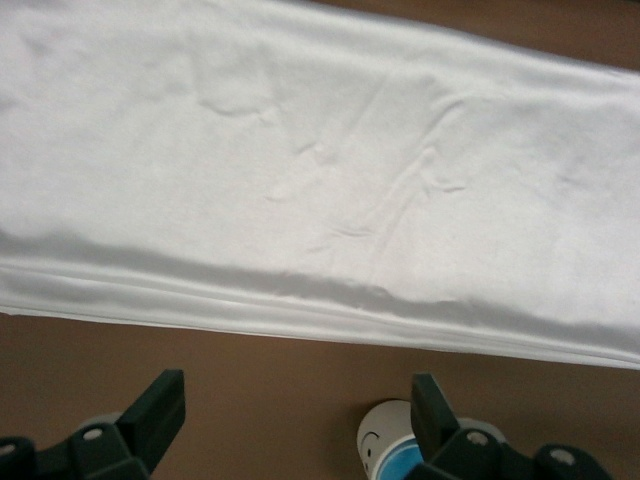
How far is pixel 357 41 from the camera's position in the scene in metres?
0.419

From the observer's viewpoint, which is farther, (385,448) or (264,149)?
(264,149)

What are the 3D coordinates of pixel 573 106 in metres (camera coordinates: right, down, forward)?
(0.293, -0.161, 0.450)

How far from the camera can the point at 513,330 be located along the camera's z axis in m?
0.448

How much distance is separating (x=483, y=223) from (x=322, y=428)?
0.965 feet

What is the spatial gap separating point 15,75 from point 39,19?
0.060m

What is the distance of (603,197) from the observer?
18.04 inches

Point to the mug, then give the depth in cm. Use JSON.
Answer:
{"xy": [383, 438], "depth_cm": 36.9}

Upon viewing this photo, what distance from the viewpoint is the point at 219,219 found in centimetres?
40.8

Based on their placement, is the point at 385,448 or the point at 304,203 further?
the point at 304,203

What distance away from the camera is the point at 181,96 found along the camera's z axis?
401 millimetres

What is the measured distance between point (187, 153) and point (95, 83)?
114mm

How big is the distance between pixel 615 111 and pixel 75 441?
1.911 feet

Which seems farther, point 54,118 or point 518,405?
point 518,405

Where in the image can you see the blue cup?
(402, 467)

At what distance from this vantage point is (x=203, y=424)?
416mm

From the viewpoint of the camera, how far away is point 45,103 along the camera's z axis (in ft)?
1.267

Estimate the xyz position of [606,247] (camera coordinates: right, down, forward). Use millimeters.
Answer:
(340, 4, 460)

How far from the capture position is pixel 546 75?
0.445 metres
